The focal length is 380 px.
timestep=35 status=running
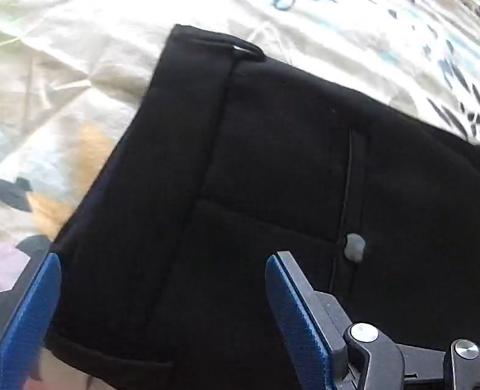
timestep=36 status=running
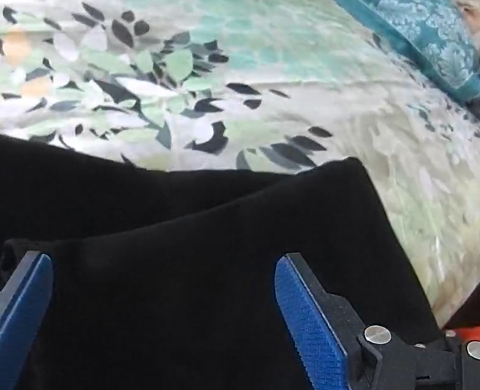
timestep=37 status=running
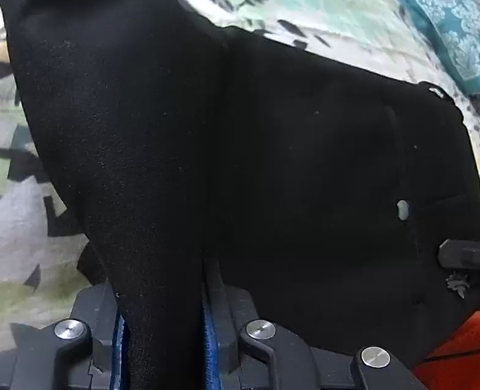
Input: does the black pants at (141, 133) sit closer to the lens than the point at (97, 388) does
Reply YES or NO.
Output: NO.
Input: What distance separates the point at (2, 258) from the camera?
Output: As far as I can tell, the point at (2, 258) is 133 millimeters from the camera.
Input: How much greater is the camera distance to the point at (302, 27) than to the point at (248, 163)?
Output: The extra depth of the point at (302, 27) over the point at (248, 163) is 200 millimeters.
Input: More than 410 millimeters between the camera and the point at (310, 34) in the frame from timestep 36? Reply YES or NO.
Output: YES.
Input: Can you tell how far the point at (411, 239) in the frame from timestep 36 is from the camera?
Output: The camera is separated from the point at (411, 239) in the frame from timestep 36 by 351 millimeters.
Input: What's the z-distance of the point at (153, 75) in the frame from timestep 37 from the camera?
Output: The distance from the camera to the point at (153, 75) in the frame from timestep 37 comes out to 112 millimeters.
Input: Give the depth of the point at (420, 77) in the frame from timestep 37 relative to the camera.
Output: The point at (420, 77) in the frame from timestep 37 lies at roughly 541 millimeters from the camera.
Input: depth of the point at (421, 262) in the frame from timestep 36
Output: The point at (421, 262) in the frame from timestep 36 appears at a camera distance of 340 millimeters.
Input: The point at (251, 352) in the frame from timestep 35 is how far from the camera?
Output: As far as I can tell, the point at (251, 352) in the frame from timestep 35 is 148 millimeters from the camera.
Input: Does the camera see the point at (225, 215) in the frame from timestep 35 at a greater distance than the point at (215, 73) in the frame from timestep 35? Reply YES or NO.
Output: NO.
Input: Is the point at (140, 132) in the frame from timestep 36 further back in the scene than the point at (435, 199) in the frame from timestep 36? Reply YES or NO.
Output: NO.
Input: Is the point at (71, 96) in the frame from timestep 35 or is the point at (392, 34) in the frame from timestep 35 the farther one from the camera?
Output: Ranking the point at (71, 96) in the frame from timestep 35 and the point at (392, 34) in the frame from timestep 35 by depth, the farther comes out as the point at (392, 34) in the frame from timestep 35.
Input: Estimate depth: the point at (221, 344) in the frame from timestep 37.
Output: The estimated depth of the point at (221, 344) in the frame from timestep 37 from the camera is 82 millimeters.
